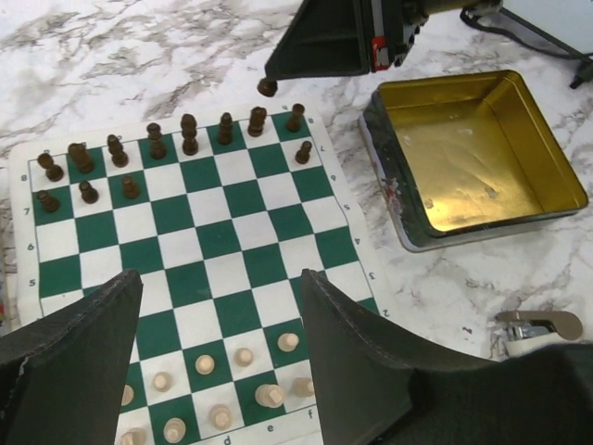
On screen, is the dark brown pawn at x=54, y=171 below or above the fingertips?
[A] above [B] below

[A] above

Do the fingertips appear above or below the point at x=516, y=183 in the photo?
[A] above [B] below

[B] below

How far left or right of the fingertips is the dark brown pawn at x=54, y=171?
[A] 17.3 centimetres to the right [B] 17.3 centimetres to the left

[B] 17.3 centimetres to the left

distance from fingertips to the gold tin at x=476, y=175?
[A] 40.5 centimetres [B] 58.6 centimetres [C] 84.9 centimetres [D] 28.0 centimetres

[A] 40.5 centimetres

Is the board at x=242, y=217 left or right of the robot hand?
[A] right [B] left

[A] right

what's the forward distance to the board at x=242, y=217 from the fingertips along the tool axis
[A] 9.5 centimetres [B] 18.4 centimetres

[B] 18.4 centimetres

